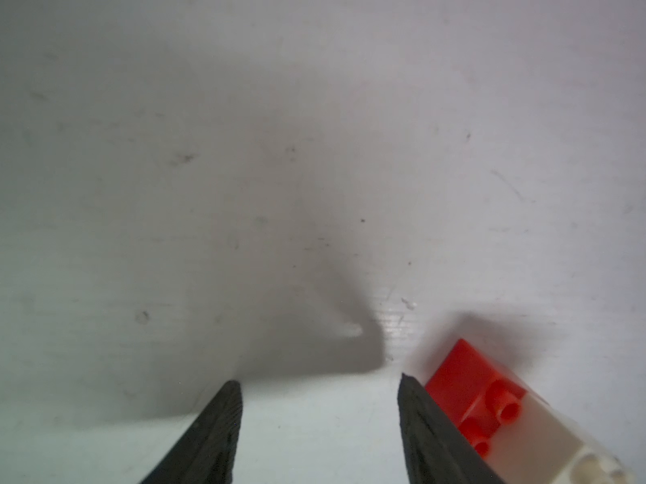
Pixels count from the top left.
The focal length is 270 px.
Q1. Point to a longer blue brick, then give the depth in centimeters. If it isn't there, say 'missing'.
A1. missing

Q2. Let me check the distance from the spot at column 573, row 48 to the white brick near column 548, row 435. Measure in centimeters. Answer in a sentence. If it isn't there, say 'missing'.
A2. In the real scene, the spot at column 573, row 48 and the white brick near column 548, row 435 are separated by 11.2 centimetres, point to point.

